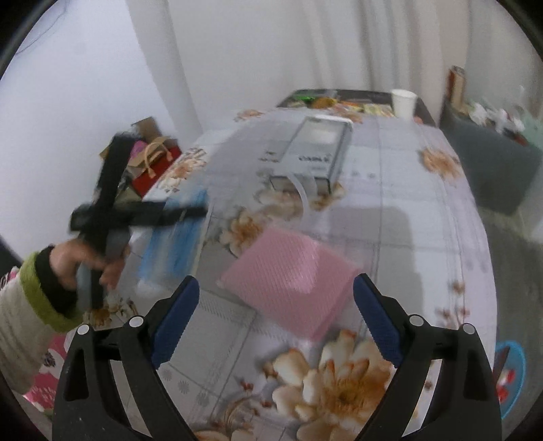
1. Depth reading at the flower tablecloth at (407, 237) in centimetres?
The flower tablecloth at (407, 237) appears at a camera distance of 18.7 centimeters.
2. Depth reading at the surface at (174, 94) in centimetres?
The surface at (174, 94) appears at a camera distance of 99.8 centimeters.
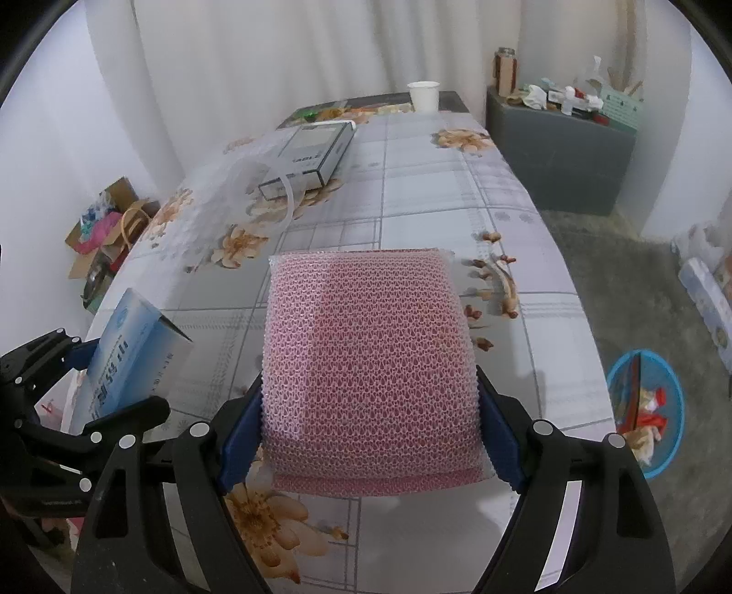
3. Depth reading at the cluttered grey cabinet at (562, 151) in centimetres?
The cluttered grey cabinet at (562, 151) appears at a camera distance of 67.3 centimeters.
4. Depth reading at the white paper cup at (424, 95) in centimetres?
The white paper cup at (424, 95) appears at a camera distance of 48.3 centimeters.
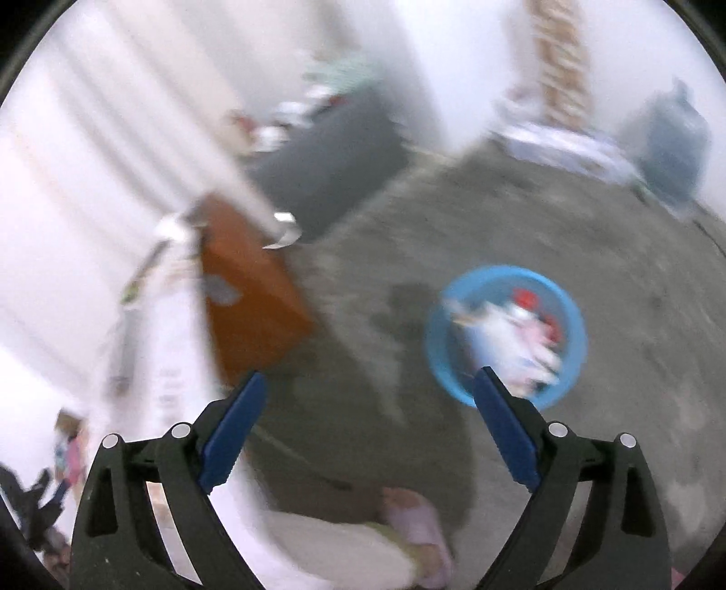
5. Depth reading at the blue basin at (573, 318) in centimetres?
The blue basin at (573, 318) appears at a camera distance of 38.5 centimeters.
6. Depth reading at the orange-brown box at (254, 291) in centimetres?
The orange-brown box at (254, 291) appears at a camera distance of 66.8 centimeters.
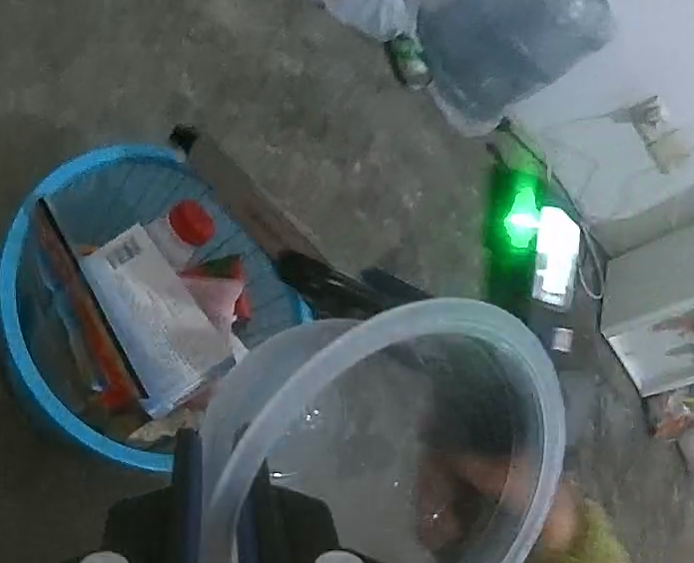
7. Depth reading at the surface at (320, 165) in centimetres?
The surface at (320, 165) appears at a camera distance of 89.6 centimeters.
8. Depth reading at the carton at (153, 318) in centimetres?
The carton at (153, 318) appears at a camera distance of 41.4 centimeters.
